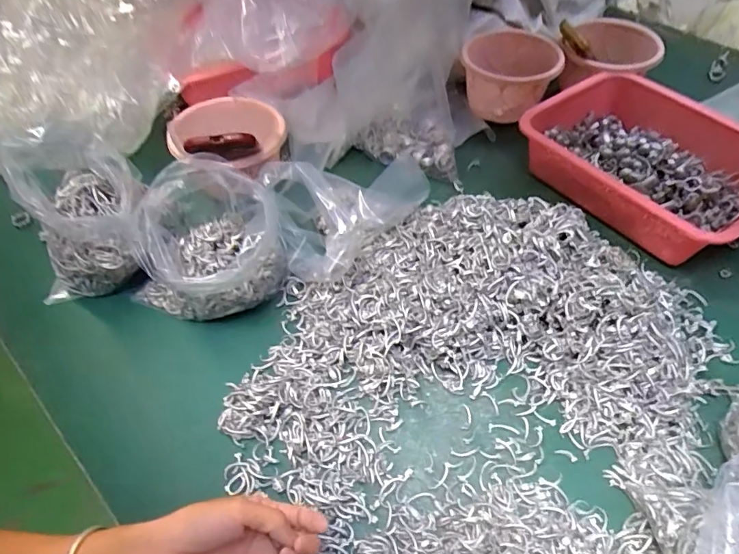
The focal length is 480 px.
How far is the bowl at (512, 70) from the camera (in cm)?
73.9
